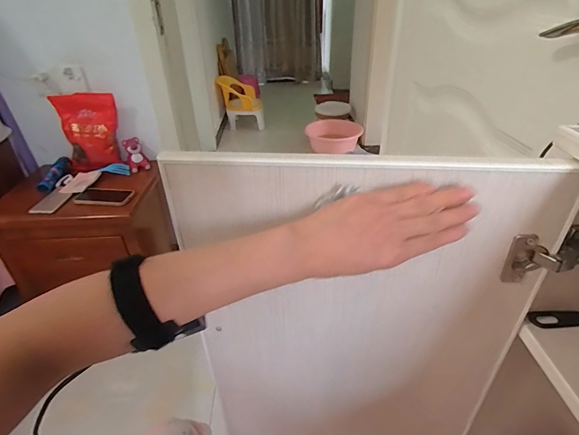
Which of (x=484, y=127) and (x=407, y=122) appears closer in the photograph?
(x=484, y=127)

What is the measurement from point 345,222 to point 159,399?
975 millimetres

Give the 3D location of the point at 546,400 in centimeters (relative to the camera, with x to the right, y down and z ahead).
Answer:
(41.0, 29.2, 57.7)

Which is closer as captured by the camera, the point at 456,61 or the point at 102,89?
the point at 456,61

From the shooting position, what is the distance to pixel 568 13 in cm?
56.1

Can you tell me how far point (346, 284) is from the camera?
40.6 centimetres

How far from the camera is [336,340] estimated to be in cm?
47.5

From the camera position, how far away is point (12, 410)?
0.789 feet

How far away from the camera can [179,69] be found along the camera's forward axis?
138.7 centimetres

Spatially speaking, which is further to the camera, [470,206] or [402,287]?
[402,287]

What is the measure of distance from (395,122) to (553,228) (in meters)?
0.925

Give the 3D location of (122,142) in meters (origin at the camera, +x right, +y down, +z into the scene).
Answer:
(-0.571, -0.255, 1.234)

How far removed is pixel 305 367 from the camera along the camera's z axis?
1.746 feet

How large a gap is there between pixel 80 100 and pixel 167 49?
1.095 ft

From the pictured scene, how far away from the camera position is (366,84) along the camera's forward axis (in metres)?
2.402

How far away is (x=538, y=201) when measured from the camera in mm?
328

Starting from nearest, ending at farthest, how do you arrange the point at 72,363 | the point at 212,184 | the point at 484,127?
the point at 72,363 < the point at 212,184 < the point at 484,127

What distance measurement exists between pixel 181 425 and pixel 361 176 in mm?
478

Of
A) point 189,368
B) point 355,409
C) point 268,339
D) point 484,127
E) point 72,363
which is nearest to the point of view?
point 72,363

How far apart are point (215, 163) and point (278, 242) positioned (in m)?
0.100

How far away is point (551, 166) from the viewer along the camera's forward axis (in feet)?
1.018

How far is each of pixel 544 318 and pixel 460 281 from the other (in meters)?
0.126

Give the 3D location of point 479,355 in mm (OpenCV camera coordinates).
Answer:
(237, 171, 450)
